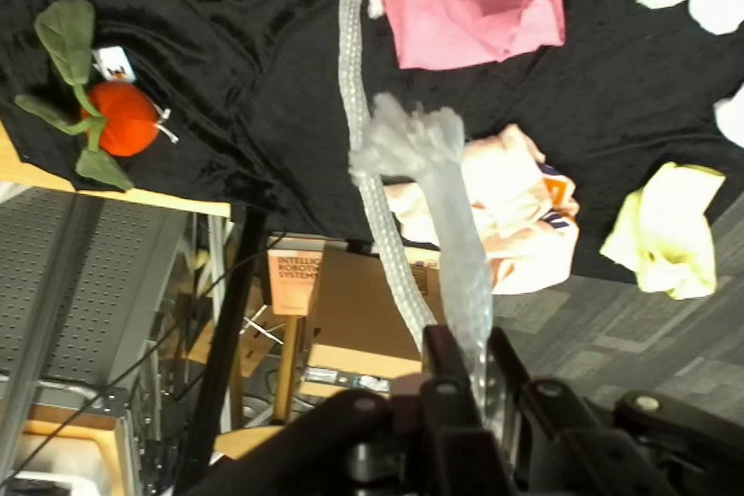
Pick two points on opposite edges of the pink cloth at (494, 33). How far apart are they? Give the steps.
Real size ≈ 15.8 cm
Opposite edges: (393, 33), (563, 33)
Apparent size = 563 − 393 = 170 px
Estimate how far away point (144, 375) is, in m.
1.408
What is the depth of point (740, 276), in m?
2.018
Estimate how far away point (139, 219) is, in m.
1.579
